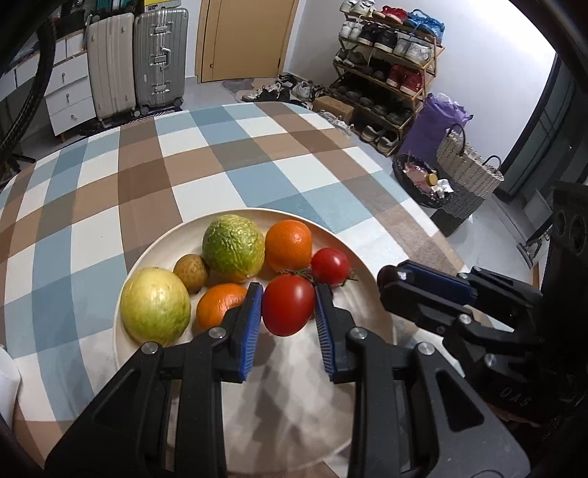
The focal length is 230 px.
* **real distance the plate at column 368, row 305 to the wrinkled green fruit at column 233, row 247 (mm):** 115
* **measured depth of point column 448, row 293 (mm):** 110
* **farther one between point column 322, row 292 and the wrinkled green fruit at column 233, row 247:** wrinkled green fruit at column 233, row 247
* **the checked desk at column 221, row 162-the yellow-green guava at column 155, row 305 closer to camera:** yellow-green guava
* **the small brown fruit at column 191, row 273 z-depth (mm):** 143
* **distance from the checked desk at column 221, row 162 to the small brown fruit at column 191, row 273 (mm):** 167
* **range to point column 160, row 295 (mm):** 108
